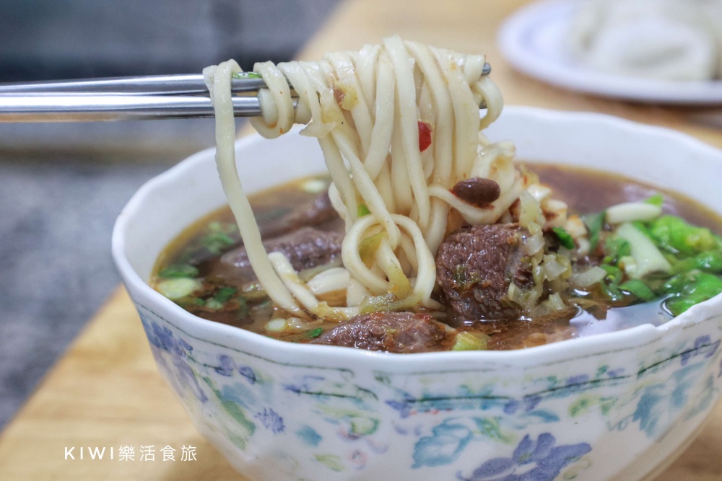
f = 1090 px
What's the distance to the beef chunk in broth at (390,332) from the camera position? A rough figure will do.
29 cm.
